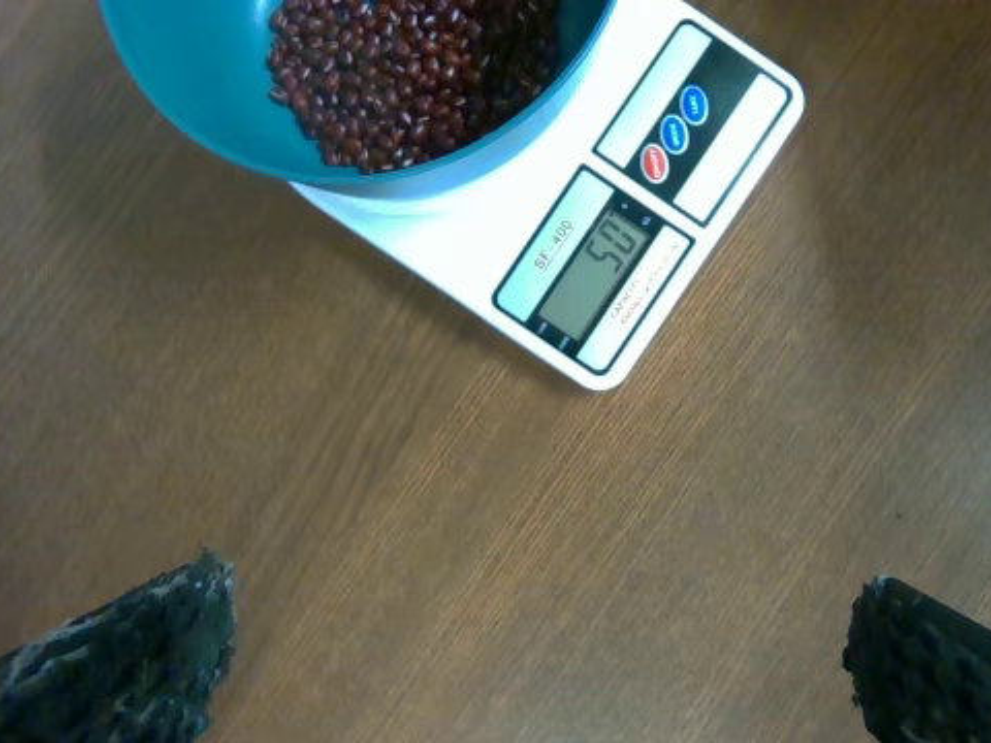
What vertical jog, in the gripper's frame, puts the fingertips in line with the bowl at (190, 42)? Give it in cm. Leave out the unit. Positive means down.
-7.4
For this image, determine the depth of the bowl. Give it in cm. Leave out the unit.
23.1
How far left or right of the fingertips is the white scale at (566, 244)? Give it in cm. Leave out the unit. Use signs: + is left.
-0.6
How far does the display sit to either side of the jaws? Give it in cm. Leave out the unit. Count left as positive.
-2.5
What's the lateral misalignment of the bowl relative to the jaws? Give it in cm. Leave out the unit. Count left as positive.
12.6
Forward gap along the gripper's axis between gripper tips and the white scale? Give it in cm. Leave out the unit.
19.6
if the hand moves 50 cm straight ahead, does it still fall short of the display
Answer yes or no.
no
